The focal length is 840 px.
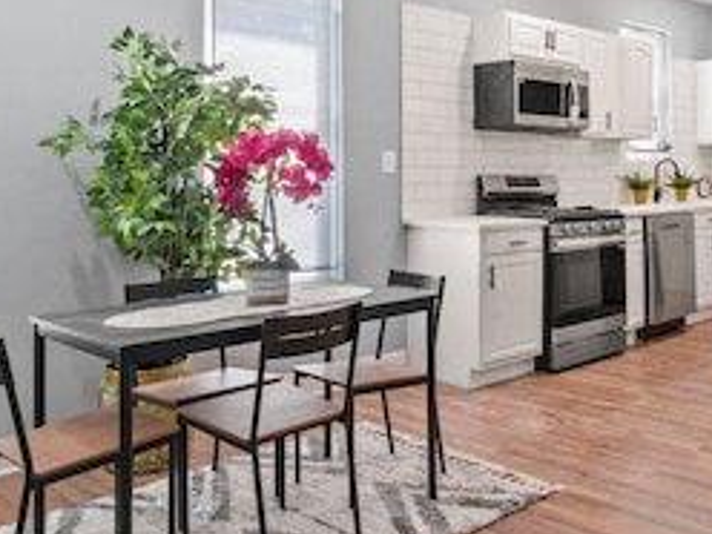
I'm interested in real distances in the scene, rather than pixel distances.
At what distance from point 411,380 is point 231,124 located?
131 cm

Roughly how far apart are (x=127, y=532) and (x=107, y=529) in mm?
715

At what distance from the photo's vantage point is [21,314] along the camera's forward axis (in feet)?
12.6

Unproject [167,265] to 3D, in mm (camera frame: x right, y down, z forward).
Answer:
(-718, -26, 3709)

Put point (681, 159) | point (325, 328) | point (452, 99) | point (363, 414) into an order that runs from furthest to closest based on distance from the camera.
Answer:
point (681, 159) → point (452, 99) → point (363, 414) → point (325, 328)

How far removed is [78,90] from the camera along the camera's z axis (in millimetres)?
3872

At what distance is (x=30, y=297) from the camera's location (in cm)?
385

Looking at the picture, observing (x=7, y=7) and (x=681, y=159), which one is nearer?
(x=7, y=7)

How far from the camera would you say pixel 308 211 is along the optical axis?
456cm

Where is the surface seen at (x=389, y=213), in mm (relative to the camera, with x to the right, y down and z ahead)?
(214, -315, 4911)

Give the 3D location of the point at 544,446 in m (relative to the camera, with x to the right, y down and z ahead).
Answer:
(0.82, 0.77, 3.63)

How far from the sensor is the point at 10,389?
2.40 metres

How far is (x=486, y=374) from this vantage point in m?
4.71

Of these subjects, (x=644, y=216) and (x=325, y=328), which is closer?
(x=325, y=328)

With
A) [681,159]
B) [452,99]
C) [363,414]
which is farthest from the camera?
[681,159]

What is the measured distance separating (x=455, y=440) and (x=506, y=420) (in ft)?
1.24

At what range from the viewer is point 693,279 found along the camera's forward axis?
19.1ft

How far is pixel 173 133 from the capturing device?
3.63 m

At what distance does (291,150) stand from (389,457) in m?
1.40

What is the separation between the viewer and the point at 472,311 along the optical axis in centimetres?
458

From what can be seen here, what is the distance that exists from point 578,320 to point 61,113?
2.94 m

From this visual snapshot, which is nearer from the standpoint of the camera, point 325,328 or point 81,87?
point 325,328

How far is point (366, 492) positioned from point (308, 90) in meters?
2.24
